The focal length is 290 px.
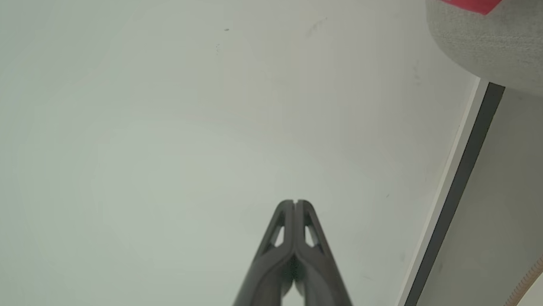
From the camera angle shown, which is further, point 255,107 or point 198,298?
point 198,298

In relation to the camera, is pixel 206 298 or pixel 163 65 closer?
pixel 163 65

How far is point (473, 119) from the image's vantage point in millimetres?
611

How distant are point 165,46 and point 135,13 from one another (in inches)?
2.77

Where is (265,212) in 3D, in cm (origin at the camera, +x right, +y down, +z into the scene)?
(-1.7, 15.1, 72.6)

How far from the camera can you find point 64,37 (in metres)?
0.588

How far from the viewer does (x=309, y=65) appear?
1.957 ft

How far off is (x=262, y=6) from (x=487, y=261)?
0.713 metres

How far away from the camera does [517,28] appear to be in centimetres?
20.5

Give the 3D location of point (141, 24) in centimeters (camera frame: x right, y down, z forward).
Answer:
(-23.8, -23.3, 58.0)

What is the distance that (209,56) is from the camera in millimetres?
597

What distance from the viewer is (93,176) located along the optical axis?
2.272ft

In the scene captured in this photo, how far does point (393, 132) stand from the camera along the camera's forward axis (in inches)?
25.19

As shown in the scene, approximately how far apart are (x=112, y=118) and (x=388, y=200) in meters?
0.656

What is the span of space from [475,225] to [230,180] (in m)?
0.599

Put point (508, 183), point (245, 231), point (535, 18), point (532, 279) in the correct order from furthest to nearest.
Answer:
1. point (245, 231)
2. point (508, 183)
3. point (532, 279)
4. point (535, 18)

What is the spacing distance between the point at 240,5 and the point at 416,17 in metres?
0.331

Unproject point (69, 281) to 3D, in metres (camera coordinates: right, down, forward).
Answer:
(-0.569, 0.359, 0.808)

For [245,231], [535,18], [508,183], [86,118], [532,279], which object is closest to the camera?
[535,18]

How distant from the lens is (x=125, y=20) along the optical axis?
1.895 ft

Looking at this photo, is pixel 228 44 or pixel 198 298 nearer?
pixel 228 44

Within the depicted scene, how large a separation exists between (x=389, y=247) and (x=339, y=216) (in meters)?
0.185

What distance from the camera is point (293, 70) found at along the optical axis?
1.971 ft
